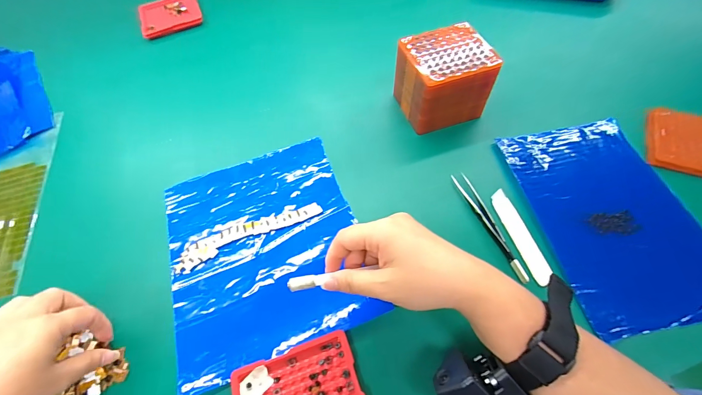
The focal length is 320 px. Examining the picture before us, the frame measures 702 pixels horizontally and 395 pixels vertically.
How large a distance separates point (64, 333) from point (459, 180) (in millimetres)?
374

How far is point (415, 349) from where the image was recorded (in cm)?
27.9

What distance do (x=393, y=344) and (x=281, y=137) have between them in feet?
0.910

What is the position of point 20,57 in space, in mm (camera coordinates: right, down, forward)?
(-562, -238, 552)

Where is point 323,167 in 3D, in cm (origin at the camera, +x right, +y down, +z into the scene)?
(-3.3, -3.6, 38.5)

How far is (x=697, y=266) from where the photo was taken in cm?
29.1

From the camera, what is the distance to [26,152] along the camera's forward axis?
43.9 centimetres

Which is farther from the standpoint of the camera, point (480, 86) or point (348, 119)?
point (348, 119)

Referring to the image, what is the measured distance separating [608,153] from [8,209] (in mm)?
711

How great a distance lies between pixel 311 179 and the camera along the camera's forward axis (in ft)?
1.237

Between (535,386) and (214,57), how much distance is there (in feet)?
1.906

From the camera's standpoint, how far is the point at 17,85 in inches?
19.82

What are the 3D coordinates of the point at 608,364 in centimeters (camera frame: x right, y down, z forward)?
(16.6, 10.8, 21.0)

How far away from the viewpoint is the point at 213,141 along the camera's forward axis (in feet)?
1.407

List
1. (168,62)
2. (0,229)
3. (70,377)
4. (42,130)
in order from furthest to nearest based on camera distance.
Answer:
1. (168,62)
2. (42,130)
3. (0,229)
4. (70,377)

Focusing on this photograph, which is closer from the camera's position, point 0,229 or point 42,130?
point 0,229

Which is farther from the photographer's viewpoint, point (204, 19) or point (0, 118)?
point (204, 19)

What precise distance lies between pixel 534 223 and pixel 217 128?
15.80 inches

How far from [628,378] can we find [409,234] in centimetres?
16.5

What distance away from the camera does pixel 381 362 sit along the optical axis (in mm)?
277

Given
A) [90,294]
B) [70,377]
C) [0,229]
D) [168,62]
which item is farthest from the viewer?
[168,62]

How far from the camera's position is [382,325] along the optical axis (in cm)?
29.2

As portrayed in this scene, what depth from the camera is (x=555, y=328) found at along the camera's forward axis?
0.689 feet
